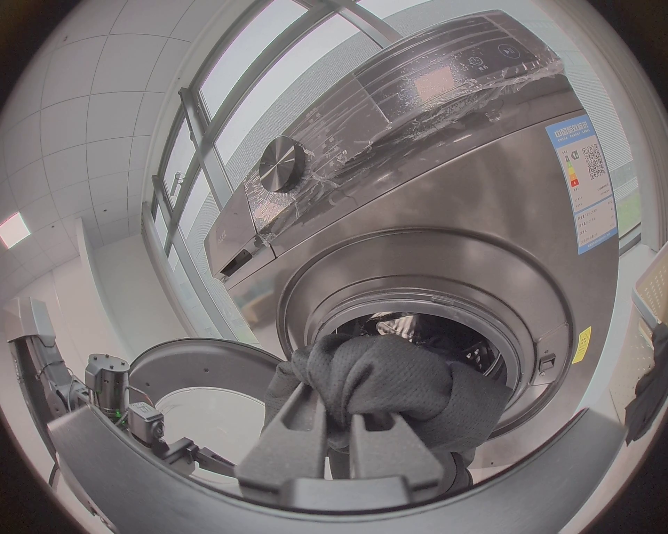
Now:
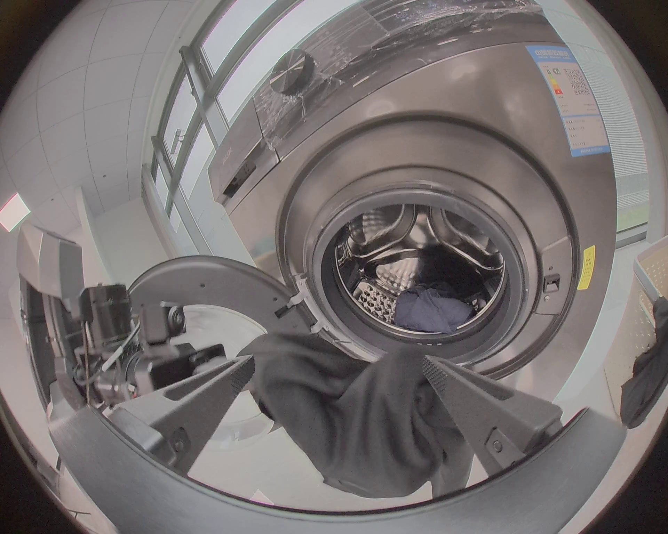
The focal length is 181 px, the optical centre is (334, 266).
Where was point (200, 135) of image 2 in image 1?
[199, 180]
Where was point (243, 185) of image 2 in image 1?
[240, 269]
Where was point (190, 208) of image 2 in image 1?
[188, 249]
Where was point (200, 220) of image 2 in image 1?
[199, 263]
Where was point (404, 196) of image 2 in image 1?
[404, 304]
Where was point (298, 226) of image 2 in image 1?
[297, 315]
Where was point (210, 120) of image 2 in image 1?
[208, 166]
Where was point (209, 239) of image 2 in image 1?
[208, 282]
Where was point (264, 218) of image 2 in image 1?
[263, 303]
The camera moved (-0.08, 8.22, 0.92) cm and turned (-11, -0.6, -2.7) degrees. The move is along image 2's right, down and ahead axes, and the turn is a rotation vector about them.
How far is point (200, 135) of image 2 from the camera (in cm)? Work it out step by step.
In image 1: (199, 180)
Lens distortion: too large to triangulate
Depth by eye: about 127.0 cm
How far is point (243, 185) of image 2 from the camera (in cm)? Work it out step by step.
In image 1: (240, 269)
Lens distortion: too large to triangulate
Depth by eye: about 27.6 cm
